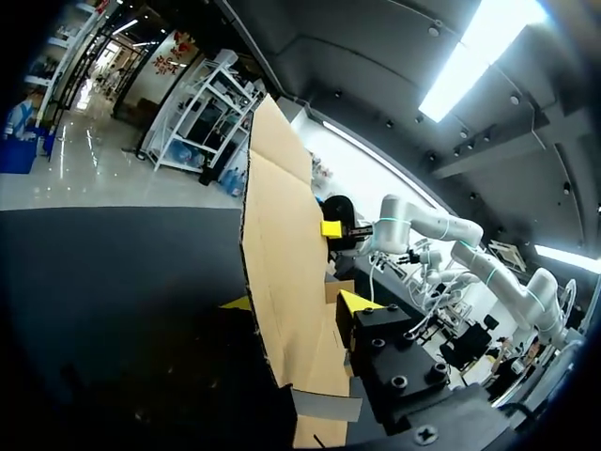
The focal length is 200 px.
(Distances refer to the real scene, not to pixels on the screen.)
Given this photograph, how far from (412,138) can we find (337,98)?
2138 millimetres

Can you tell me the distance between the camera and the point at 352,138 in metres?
4.605

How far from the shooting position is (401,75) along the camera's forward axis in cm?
223.3

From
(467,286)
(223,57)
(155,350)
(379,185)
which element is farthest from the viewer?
(379,185)

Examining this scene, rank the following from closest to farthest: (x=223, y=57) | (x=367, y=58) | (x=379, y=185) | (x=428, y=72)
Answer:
1. (x=428, y=72)
2. (x=223, y=57)
3. (x=367, y=58)
4. (x=379, y=185)

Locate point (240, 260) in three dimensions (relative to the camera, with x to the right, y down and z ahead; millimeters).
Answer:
(-146, 96, 449)

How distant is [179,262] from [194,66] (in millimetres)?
3463

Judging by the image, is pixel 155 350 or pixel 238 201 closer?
pixel 155 350

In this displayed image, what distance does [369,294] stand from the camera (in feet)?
3.846

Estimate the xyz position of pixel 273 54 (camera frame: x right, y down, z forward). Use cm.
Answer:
(-55.6, -323.7, 282.6)

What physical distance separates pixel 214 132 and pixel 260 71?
8.788 ft

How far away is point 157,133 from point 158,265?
126.49 inches

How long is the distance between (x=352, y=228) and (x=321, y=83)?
16.829 feet

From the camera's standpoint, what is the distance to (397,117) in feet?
11.530

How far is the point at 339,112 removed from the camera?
14.333 feet

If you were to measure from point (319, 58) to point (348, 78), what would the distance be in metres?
0.742

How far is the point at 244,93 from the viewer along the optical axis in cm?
280.5

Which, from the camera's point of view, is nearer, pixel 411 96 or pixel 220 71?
pixel 220 71

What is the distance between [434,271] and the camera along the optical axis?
48.23 inches

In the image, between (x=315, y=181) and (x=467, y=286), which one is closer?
(x=467, y=286)

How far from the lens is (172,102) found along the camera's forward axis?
2.193 meters

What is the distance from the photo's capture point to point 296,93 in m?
4.334

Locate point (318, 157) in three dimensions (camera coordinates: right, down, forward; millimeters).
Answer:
(433, -1657, 5035)
